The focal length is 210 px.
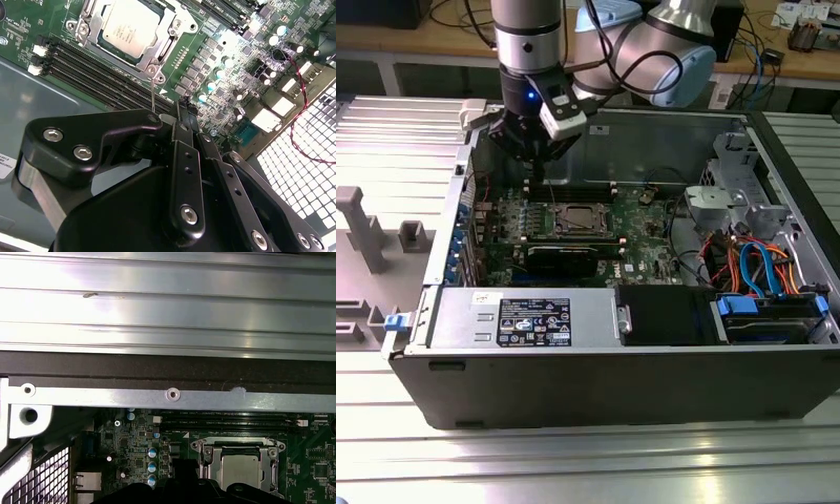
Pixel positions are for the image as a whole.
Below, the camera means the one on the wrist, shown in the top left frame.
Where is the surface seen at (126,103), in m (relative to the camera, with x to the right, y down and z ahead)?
(-0.044, -0.023, 0.220)

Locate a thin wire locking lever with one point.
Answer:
[152,94]

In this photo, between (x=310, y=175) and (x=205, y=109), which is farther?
(x=205, y=109)

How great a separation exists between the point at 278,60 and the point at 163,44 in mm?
103

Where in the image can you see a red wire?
(304,94)

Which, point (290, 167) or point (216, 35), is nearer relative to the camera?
point (290, 167)

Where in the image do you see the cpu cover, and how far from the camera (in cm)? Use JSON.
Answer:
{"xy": [167, 32], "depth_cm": 18.0}

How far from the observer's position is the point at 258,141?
0.21 m

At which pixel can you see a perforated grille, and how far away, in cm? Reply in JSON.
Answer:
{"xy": [294, 168], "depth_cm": 16.0}

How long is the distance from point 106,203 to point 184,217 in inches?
0.96

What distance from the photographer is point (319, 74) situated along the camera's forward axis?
0.18 metres

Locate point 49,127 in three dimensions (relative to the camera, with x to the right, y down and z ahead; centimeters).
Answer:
(-4.2, 0.1, 7.4)

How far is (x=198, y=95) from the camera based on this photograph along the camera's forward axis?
20.9 cm

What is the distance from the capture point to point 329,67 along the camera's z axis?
0.17 metres

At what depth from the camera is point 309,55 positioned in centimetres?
18.8

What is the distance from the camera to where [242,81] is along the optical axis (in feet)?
0.67

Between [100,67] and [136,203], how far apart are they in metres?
0.17

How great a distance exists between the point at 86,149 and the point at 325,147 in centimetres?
15.9

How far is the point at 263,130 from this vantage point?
8.35 inches

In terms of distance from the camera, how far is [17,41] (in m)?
0.20

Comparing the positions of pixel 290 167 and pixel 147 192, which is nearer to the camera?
pixel 147 192
